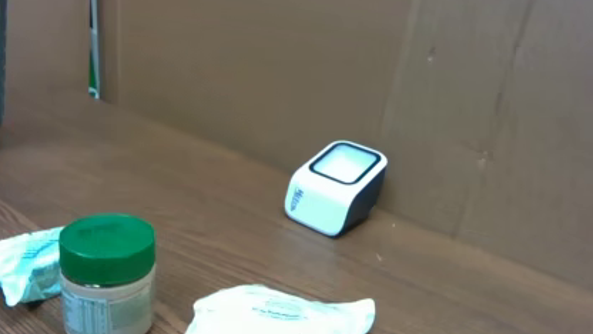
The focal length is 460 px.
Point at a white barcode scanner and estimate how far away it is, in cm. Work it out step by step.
Location: (337, 181)
Opposite edges: (298, 169), (374, 203)
Size in the image = √((374 − 298)² + (203 − 169)²) = 83 px
True size ≈ 10.9 cm
Depth = focal length × true size ÷ size in the image = 460 × 10.9 ÷ 83 = 60.4 cm
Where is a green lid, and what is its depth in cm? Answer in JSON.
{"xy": [106, 240], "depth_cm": 32.8}
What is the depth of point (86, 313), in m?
0.326
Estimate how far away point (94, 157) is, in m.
0.690
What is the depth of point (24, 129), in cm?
74.9
